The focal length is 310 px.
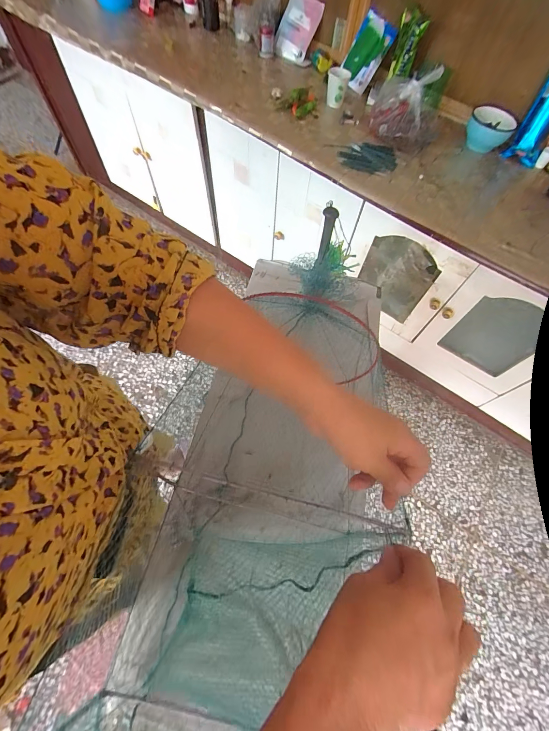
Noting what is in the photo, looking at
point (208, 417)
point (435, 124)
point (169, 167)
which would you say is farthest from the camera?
point (169, 167)

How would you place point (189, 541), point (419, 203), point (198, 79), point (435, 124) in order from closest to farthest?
1. point (189, 541)
2. point (419, 203)
3. point (435, 124)
4. point (198, 79)

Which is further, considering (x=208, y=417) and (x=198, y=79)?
(x=198, y=79)

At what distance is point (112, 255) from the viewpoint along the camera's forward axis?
20.2 centimetres

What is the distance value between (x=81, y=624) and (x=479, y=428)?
1.419 m

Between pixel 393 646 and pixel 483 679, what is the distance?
1.202 m

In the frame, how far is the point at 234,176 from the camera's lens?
1.050 m

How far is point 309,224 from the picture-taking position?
40.53 inches

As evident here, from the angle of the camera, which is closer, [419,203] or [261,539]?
[261,539]

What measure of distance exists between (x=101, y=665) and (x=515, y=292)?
3.528 feet

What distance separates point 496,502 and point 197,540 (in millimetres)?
1201

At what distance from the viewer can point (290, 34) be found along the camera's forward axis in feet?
3.346

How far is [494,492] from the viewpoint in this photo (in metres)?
1.150

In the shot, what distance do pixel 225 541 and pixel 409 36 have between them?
140.9 centimetres

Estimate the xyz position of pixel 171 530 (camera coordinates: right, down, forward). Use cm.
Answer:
(-14.5, 23.8, 46.6)

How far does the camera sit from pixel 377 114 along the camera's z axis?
35.97 inches

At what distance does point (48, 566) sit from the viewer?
19.9cm

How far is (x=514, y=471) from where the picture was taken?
118.7cm

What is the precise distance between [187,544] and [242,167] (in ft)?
3.505

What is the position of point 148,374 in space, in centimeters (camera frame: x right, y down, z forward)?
(-50.6, 3.1, 129.7)

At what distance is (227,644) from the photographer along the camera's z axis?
418 mm

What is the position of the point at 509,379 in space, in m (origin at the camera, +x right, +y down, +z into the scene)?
(0.819, 0.044, 1.009)

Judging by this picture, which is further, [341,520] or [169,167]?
[169,167]
